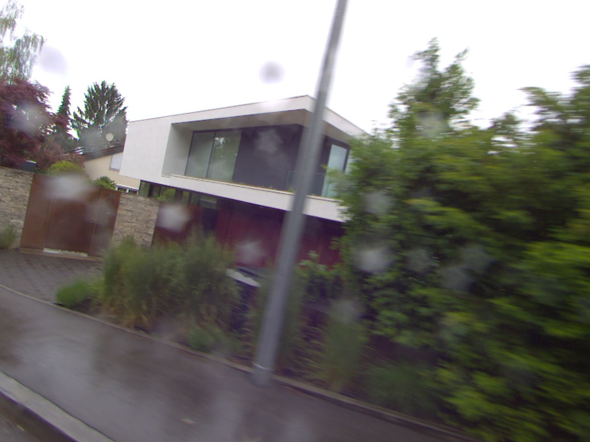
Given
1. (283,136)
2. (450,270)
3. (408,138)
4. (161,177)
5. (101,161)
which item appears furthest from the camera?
(101,161)

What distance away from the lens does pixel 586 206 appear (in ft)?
10.3

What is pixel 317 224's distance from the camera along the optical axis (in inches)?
416

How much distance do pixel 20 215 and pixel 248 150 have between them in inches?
354

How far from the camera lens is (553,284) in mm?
2701

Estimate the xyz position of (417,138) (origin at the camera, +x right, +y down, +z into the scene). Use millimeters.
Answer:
(1376, -890, 4766)

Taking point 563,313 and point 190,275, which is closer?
point 563,313

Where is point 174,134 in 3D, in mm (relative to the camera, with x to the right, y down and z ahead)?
(-6319, -4393, 21359)

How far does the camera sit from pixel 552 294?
8.86ft

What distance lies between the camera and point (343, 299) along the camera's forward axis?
5423 mm

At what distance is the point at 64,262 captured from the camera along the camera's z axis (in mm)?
10148

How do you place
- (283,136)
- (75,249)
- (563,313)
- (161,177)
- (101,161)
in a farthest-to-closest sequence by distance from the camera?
1. (101,161)
2. (161,177)
3. (283,136)
4. (75,249)
5. (563,313)

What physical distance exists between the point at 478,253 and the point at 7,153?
12.0 metres

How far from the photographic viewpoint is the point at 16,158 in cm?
1082

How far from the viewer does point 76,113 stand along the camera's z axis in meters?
50.1

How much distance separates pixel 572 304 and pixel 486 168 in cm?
112

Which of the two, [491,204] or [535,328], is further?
[491,204]

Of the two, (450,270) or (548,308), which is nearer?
(548,308)

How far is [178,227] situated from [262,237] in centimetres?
327

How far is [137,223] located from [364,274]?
32.0ft

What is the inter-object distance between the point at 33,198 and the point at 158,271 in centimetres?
836

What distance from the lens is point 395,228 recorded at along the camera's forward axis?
386 cm

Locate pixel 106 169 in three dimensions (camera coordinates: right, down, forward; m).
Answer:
(-17.47, -4.59, 37.19)
